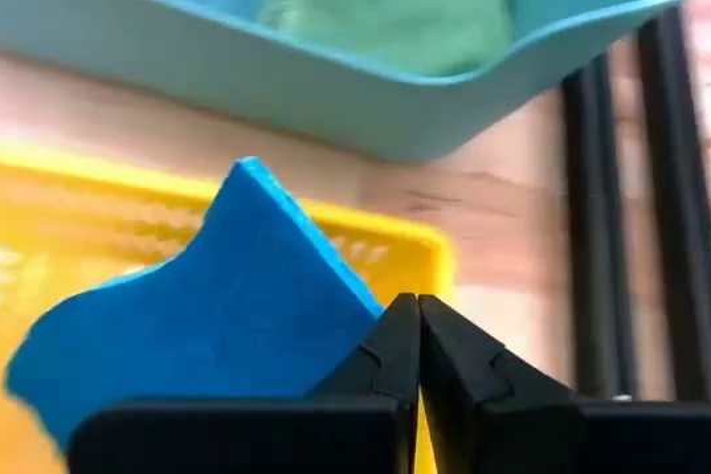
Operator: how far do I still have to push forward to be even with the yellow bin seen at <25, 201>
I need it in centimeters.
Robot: 4.1 centimeters
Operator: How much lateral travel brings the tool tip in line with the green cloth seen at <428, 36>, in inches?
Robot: 0.5 inches right
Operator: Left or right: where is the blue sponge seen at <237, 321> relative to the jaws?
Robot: left
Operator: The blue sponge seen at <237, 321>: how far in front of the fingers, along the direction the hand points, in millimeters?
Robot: 8 millimeters
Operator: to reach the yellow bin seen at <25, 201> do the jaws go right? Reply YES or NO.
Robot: NO
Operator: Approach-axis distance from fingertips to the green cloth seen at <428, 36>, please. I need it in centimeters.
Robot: 11.9 centimeters
